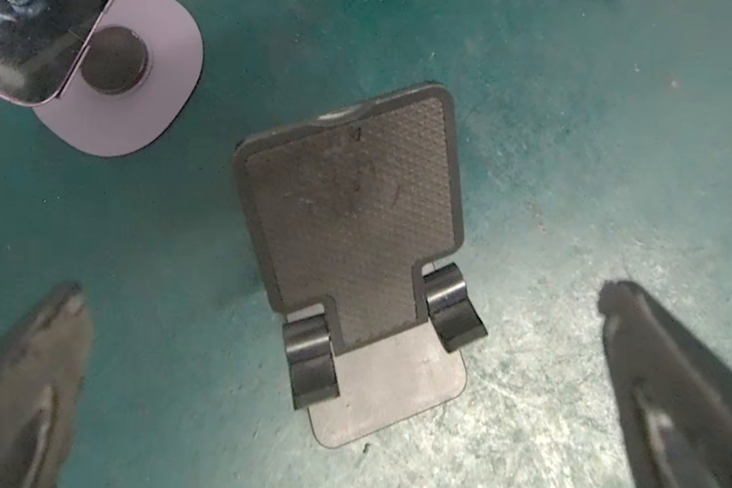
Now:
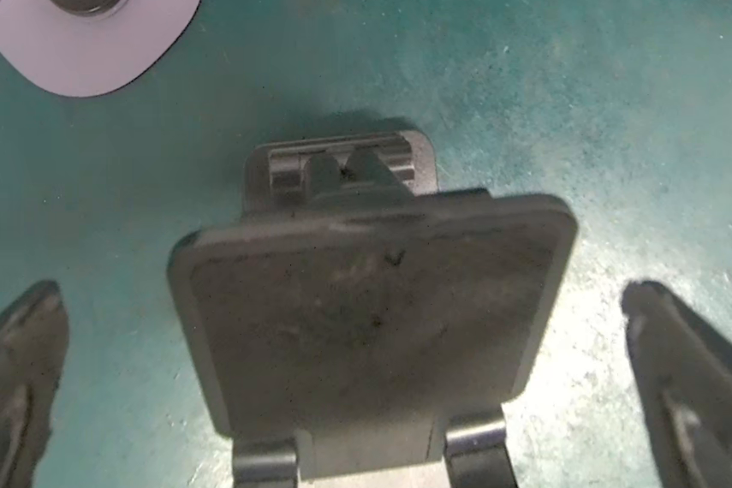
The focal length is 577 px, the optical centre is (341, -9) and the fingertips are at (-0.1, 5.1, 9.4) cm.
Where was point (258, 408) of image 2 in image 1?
[298, 278]
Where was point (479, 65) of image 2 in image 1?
[416, 70]
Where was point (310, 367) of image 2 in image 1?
[324, 233]
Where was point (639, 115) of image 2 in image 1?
[538, 81]
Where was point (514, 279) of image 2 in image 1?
[429, 141]
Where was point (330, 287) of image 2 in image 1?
[324, 161]
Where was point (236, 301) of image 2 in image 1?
[273, 181]
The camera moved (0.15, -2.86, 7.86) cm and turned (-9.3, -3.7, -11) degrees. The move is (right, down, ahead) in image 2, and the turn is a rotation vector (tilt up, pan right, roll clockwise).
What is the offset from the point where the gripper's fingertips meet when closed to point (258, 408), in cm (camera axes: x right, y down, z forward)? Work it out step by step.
Match in image 1: (298, 278)
Lens distortion: small
Corrected for the turn = (298, 278) rotated by (9.3, 3.7, 11) degrees = (295, 160)
Disparity in y = 160 - 408 = -248 px
Pixels from centre = 160 - (-9) = 169 px
Depth = (focal length · move down - pixels from centre · move ahead) / disparity = (577 · (-2.86) - 169 · 7.86) / (-248) = (-1650.22 - 1328.34) / (-248) = -2978.56 / (-248) = 12.0 cm
Right of the camera ≈ -1.7 cm
Down from the camera ≈ 8.1 cm
Offset = (right, down, depth) - fingertips = (-1.7, 8.1, 12.0) - (-0.1, 5.1, 9.4) = (-1.6, 3.0, 2.6) cm
Between the fingers? no
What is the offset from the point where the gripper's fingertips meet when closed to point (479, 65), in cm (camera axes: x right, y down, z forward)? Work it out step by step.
Match in image 1: (416, 70)
Lens distortion: small
Corrected for the turn = (416, 70) rotated by (9.3, 3.7, 11) degrees = (446, -7)
Disparity in y = -7 - 65 = -72 px
Pixels from centre = -7 - (-9) = 2 px
Depth = (focal length · move down - pixels from centre · move ahead) / disparity = (577 · (-2.86) - 2 · 7.86) / (-72) = (-1650.22 - 15.72) / (-72) = -1665.94 / (-72) = 23.1 cm
Right of the camera ≈ 5.5 cm
Down from the camera ≈ 2.8 cm
Offset = (right, down, depth) - fingertips = (5.5, 2.8, 23.1) - (-0.1, 5.1, 9.4) = (5.6, -2.3, 13.7) cm
Between the fingers? no
